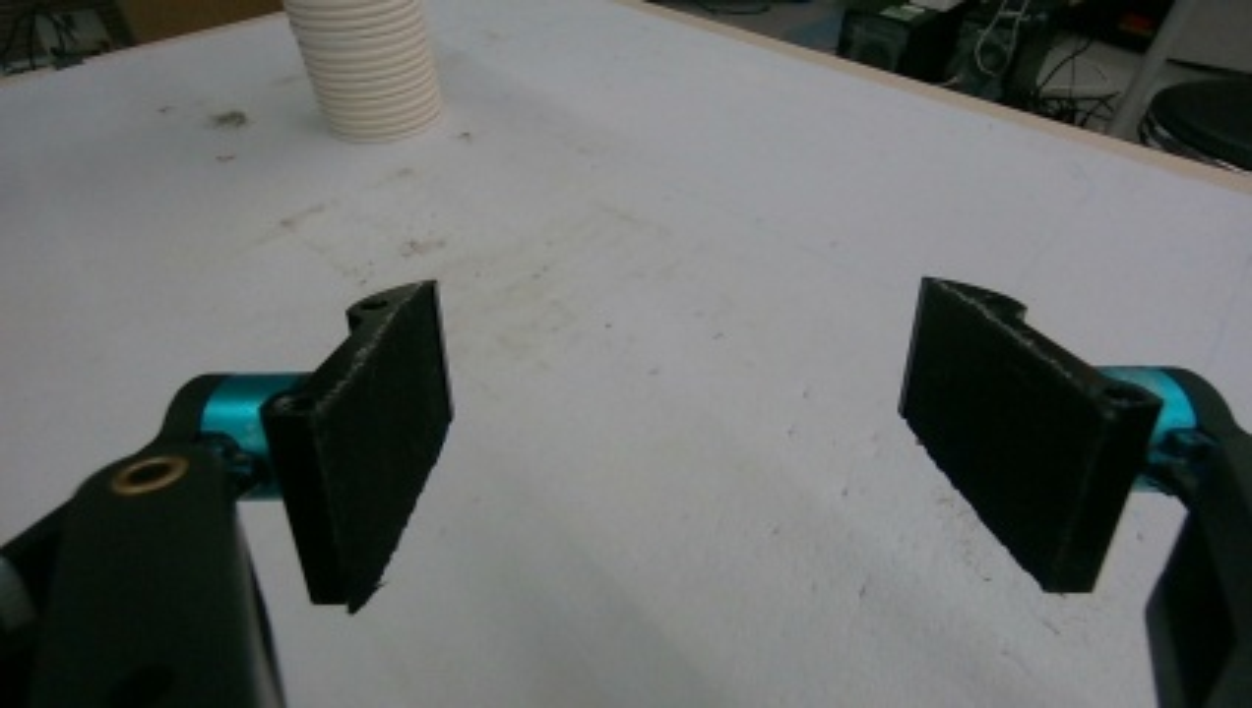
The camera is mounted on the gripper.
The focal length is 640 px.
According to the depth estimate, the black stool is 33.7 inches from the camera.
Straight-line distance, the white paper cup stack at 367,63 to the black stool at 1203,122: 41.6 inches.
